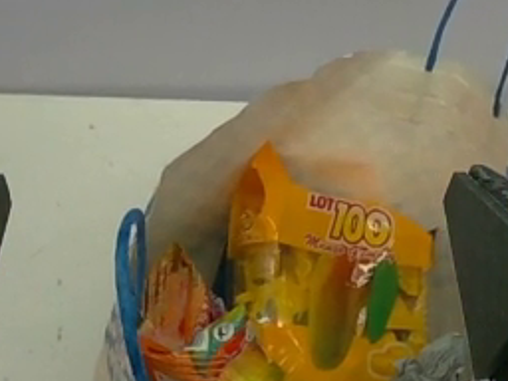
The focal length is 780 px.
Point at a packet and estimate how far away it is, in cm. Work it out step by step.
Position in the image: (330, 268)
Opposite edges: (235, 283), (425, 298)
Span in the image = sqrt((425 - 235)^2 + (298 - 283)^2) = 191 px
Real span: about 13.1 cm
Depth = focal length * real span / span in the image = 780 * 13.1 / 191 = 53.5 cm
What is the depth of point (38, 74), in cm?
78.4
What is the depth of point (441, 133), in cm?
56.3
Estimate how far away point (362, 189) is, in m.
0.584
